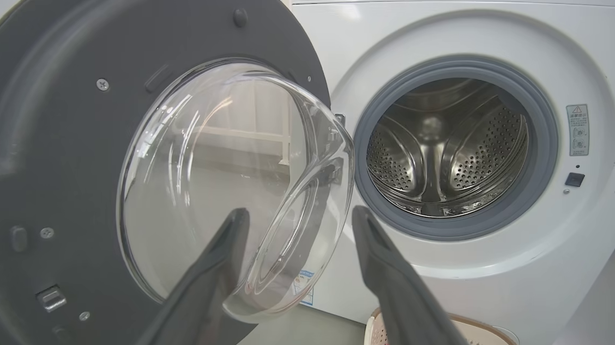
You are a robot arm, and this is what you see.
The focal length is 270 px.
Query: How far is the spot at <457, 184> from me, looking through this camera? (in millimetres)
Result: 794mm
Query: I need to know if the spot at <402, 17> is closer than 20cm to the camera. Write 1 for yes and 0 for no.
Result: 0
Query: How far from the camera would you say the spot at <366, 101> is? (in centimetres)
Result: 48.4cm
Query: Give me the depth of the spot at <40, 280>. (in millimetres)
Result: 141mm
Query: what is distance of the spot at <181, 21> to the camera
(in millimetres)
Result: 194mm
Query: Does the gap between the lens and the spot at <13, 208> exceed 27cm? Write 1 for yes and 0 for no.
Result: 0
